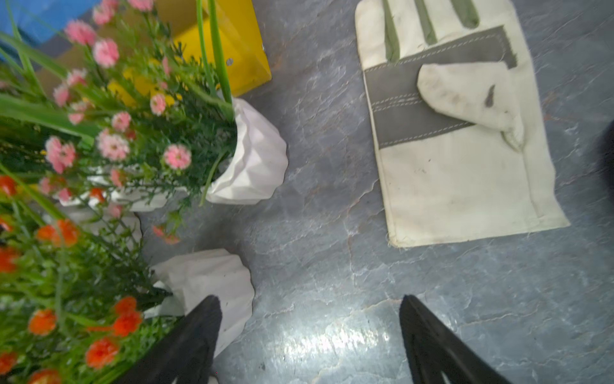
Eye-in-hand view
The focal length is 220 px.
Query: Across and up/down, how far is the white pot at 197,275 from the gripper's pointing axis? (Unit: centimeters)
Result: Left: 9 centimeters and down: 5 centimeters
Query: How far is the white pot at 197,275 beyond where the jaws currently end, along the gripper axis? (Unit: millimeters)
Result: 66 millimeters
